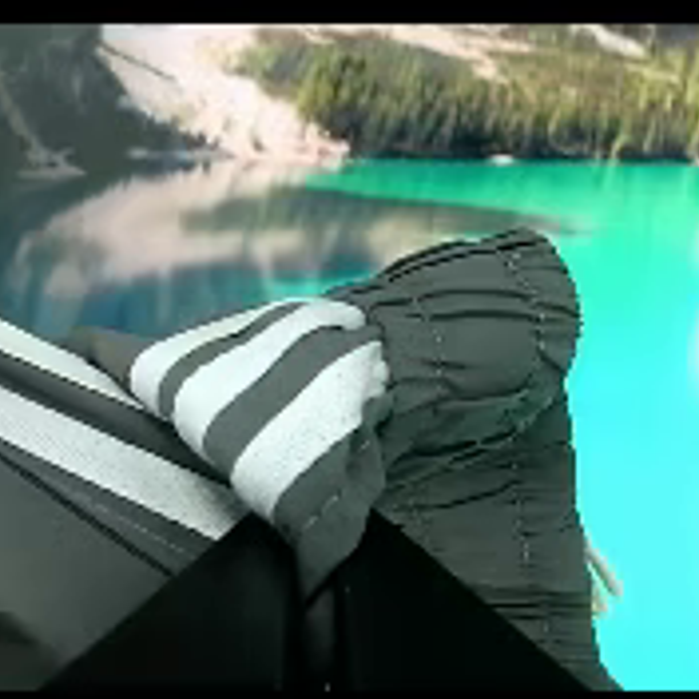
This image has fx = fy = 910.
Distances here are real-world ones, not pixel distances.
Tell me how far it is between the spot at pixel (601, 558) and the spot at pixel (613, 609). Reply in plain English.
Roughly 2.9 centimeters.
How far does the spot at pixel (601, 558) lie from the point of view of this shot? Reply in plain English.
It's 51.7 centimeters away.
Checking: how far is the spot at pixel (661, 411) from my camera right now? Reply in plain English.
The camera is 53.8 centimeters from the spot at pixel (661, 411).
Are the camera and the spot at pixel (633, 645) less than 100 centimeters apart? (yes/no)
yes
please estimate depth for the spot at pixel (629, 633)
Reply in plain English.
Roughly 49.7 centimeters from the viewpoint.
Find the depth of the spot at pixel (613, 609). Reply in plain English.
I'd estimate 50.4 centimeters.
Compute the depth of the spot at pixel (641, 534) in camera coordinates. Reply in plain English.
51.7 centimeters or so.
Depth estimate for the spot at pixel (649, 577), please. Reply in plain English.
Estimated at 50.6 centimeters.
